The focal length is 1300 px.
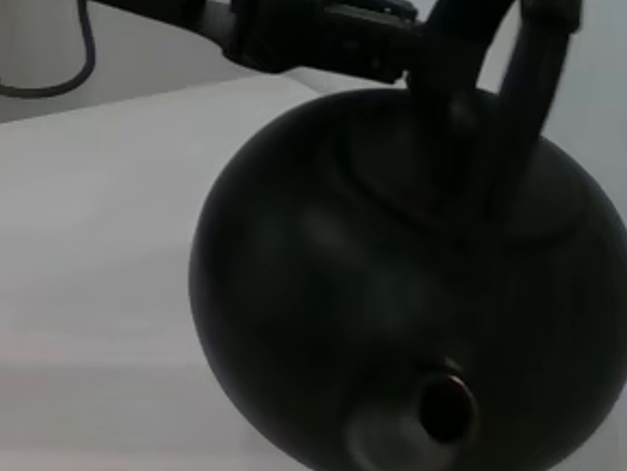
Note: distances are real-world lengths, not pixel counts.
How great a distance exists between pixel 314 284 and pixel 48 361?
231 mm

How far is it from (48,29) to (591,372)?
0.92 m

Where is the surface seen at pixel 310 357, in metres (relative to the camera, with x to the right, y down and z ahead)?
(-0.001, 0.030, 0.325)

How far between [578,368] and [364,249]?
0.06m

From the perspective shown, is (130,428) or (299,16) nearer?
(299,16)

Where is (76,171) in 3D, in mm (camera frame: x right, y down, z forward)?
(-123, -34, 710)

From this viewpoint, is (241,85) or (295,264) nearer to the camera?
(295,264)

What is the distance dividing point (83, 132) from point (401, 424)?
48.6 centimetres

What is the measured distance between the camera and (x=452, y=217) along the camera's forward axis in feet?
1.06

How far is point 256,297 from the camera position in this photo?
334 mm

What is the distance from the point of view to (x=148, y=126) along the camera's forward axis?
2.514 feet

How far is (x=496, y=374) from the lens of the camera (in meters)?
0.32

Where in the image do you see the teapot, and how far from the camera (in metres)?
(418, 312), 0.318 metres

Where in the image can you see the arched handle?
[519, 20]

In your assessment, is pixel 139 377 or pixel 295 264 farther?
pixel 139 377

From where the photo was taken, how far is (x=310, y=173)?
0.34 m

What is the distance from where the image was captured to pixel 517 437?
32.3cm

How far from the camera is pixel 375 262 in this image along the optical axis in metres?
0.32

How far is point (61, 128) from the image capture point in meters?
0.78
